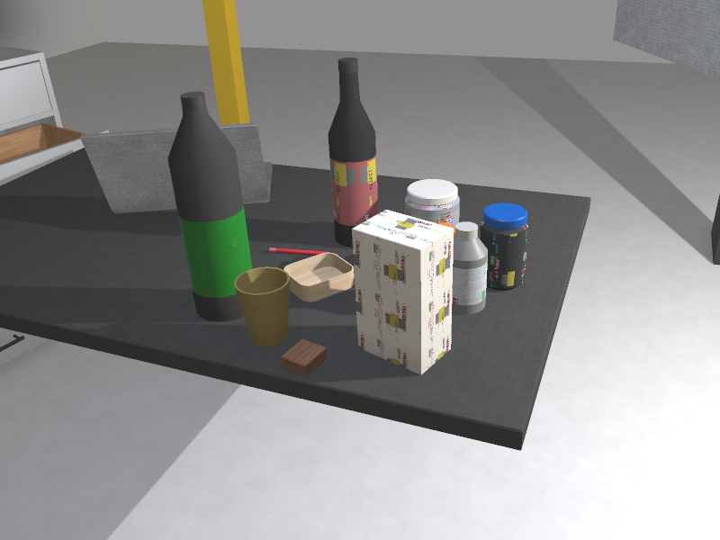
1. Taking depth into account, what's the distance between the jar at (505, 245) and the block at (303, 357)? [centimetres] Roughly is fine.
33
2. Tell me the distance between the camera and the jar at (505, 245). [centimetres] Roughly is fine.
98
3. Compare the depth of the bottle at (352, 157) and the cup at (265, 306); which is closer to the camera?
cup
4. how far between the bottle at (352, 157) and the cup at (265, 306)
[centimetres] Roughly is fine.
32
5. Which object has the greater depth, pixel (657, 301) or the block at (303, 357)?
pixel (657, 301)
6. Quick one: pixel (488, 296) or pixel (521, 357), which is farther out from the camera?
pixel (488, 296)
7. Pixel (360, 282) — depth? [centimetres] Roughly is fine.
85
